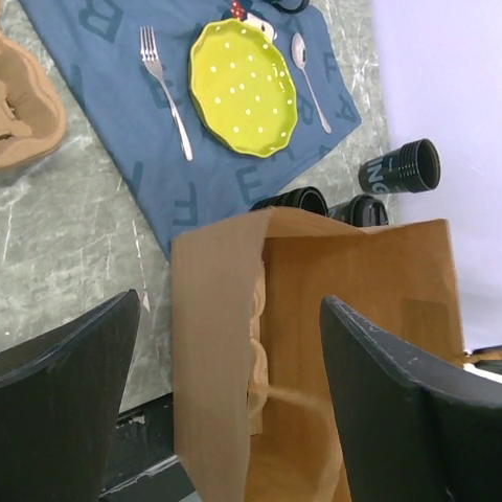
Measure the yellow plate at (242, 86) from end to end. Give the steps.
Physical size ~ 19.4 cm
Opposite edges: (216, 21), (268, 155)
Size in the image = sqrt((268 - 216)**2 + (155 - 21)**2) = 144 px
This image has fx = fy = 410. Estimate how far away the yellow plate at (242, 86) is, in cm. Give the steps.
Distance from the camera = focal length * physical size / size in the image = 410 * 19.4 / 144 = 55.2 cm
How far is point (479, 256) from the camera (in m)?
0.790
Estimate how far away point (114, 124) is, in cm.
46.4
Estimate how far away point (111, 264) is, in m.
0.464
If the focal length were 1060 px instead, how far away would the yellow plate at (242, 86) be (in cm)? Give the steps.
Distance from the camera = focal length * physical size / size in the image = 1060 * 19.4 / 144 = 142.8 cm
